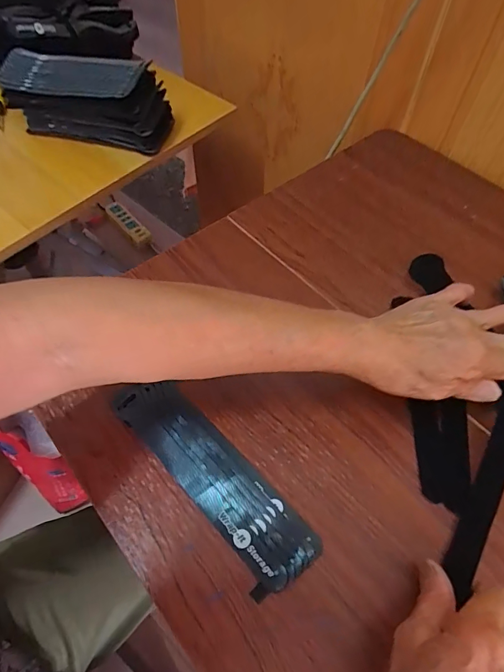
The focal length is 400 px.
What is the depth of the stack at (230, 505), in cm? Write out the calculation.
Edges: (143, 384), (292, 582)
Physical size ~ 19.9 cm
Size in pixels = sqrt((292 - 143)**2 + (582 - 384)**2) = 248 px
Distance from the camera = focal length * physical size / size in pixels = 400 * 19.9 / 248 = 32.1 cm
